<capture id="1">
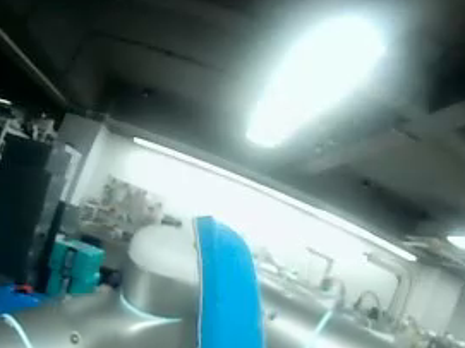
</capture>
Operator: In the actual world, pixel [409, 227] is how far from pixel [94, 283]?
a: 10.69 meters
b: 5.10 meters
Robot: b
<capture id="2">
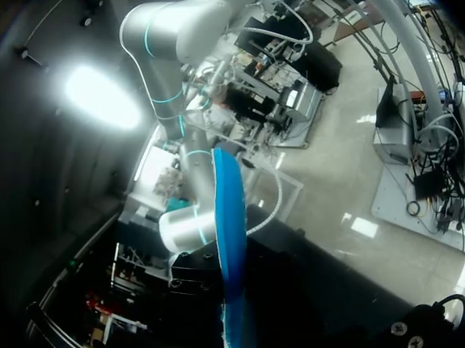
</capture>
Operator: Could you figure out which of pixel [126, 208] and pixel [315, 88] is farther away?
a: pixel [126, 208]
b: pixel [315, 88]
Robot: a
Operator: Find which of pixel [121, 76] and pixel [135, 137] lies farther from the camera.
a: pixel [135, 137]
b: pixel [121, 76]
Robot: a
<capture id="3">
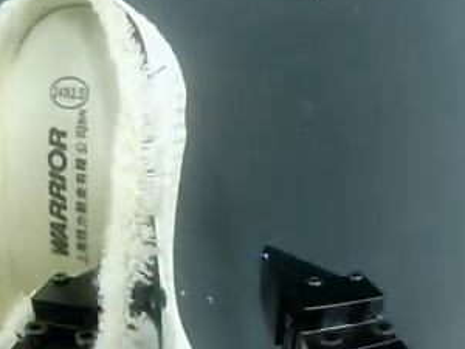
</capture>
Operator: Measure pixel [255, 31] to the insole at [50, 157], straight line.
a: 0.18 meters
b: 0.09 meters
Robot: b
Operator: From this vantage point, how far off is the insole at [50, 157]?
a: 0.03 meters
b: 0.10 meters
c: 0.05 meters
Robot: b
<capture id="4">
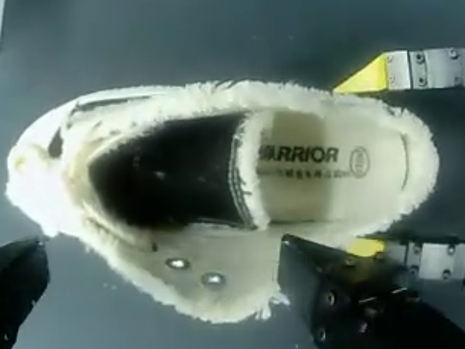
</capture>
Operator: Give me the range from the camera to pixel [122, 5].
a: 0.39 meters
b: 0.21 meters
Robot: b
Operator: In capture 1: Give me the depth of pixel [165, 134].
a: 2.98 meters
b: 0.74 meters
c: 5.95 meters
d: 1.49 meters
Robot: c
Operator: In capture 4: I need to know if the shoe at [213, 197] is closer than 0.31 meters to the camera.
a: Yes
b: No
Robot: a
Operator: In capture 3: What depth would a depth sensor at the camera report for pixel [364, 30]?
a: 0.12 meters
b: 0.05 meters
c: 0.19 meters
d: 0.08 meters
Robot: a
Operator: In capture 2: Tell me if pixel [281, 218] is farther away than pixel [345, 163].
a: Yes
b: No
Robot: a
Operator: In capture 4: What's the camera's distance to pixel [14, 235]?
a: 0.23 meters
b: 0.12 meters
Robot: a
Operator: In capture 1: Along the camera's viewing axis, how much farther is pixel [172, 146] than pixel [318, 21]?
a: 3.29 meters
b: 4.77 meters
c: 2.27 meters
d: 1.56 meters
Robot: a
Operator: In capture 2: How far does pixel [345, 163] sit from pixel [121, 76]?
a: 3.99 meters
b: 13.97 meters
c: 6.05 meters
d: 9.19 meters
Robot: a
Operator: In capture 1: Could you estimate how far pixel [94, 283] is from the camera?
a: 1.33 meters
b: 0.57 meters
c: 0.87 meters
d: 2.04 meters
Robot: d
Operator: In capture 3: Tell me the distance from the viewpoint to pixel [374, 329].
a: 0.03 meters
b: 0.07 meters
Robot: b
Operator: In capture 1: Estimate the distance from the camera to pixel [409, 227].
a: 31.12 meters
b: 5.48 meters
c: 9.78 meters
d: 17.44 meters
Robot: b
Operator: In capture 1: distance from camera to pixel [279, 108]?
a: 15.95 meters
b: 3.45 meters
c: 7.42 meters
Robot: b
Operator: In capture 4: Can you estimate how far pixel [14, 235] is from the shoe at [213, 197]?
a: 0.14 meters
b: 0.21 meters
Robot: b
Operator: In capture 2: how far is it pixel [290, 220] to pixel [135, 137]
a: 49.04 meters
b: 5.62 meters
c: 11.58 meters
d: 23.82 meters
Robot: b
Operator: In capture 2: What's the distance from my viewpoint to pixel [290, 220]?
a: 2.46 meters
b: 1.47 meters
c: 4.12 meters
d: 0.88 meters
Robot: b
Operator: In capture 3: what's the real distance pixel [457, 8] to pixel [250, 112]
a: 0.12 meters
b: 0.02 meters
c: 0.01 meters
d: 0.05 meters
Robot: a
